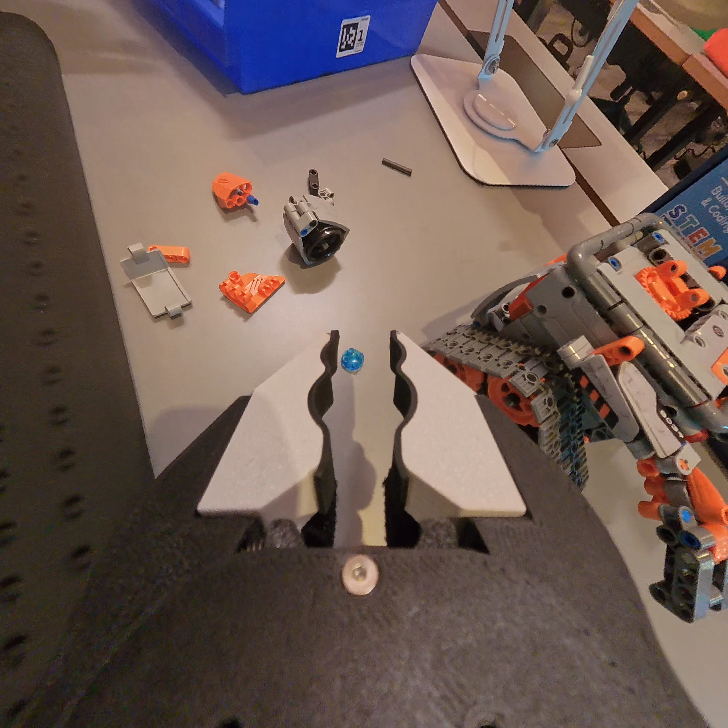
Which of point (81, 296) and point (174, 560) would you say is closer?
point (174, 560)

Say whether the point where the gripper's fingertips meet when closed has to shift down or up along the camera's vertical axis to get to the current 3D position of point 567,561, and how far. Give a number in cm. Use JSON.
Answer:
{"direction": "down", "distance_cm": 5.1}

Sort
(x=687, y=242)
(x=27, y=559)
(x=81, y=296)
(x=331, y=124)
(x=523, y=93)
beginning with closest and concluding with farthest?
1. (x=27, y=559)
2. (x=81, y=296)
3. (x=687, y=242)
4. (x=331, y=124)
5. (x=523, y=93)

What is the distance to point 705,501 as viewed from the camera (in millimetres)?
119

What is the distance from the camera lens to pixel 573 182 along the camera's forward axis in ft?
1.247

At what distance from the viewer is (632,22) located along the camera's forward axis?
46.10 inches

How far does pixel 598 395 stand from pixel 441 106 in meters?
0.393

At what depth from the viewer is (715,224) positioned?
0.733 ft

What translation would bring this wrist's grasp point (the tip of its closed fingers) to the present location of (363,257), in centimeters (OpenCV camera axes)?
(-0.1, -7.4, 10.2)

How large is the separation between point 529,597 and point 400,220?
0.946 feet

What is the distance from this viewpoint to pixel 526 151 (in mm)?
373

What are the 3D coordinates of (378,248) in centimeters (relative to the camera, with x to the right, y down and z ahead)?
(1.3, -9.9, 26.2)

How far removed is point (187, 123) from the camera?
260 mm

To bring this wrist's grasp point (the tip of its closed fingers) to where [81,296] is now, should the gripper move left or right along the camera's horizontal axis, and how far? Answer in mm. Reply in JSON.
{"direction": "left", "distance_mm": 159}

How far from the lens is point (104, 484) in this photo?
0.463ft

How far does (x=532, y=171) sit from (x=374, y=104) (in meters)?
0.198

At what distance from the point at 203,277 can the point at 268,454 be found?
7.20 inches

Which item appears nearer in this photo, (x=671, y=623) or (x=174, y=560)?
(x=174, y=560)

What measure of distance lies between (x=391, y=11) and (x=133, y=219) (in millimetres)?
350

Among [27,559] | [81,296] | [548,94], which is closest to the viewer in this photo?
[27,559]

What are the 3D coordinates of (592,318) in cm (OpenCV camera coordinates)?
(10.3, -2.0, 13.7)

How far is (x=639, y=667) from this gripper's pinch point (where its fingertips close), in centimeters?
12.9

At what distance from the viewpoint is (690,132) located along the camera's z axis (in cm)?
132.0

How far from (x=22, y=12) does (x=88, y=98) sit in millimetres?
111

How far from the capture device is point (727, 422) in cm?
11.9

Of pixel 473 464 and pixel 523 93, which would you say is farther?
pixel 523 93

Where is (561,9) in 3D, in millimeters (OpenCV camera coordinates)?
(1487, -2668, 2298)
